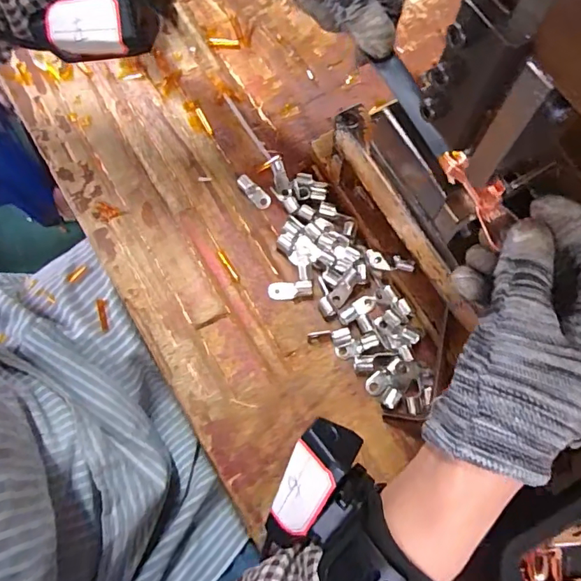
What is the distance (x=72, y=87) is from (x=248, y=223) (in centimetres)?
21.0

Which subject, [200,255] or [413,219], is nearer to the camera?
[413,219]

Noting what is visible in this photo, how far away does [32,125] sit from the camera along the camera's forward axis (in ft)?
1.386

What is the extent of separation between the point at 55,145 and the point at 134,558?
14.20 inches

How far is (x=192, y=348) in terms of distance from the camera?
35.4cm

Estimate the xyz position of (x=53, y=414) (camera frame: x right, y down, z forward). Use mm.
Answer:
(-203, 106, 413)

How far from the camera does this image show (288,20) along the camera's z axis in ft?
1.492

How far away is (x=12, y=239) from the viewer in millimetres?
1162

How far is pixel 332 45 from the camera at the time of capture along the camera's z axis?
44.5 centimetres

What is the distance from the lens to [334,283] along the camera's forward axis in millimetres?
359

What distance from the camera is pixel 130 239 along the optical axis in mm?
382

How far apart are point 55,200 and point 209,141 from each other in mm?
863

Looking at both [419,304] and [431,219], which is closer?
[431,219]

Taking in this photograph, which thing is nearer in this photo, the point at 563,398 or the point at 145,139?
the point at 563,398

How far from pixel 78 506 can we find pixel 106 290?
196 millimetres

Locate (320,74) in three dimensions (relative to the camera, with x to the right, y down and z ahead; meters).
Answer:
(0.027, -0.195, 0.433)

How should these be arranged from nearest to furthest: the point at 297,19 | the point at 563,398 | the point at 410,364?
the point at 563,398 → the point at 410,364 → the point at 297,19

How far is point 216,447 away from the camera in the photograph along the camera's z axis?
33.0 centimetres

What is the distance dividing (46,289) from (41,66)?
0.209 m

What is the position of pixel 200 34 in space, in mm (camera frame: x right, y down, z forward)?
(-85, -243, 457)

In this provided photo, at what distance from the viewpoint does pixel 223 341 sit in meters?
0.356

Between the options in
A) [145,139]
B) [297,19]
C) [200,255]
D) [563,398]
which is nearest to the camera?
[563,398]

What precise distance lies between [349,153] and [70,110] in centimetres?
26.3
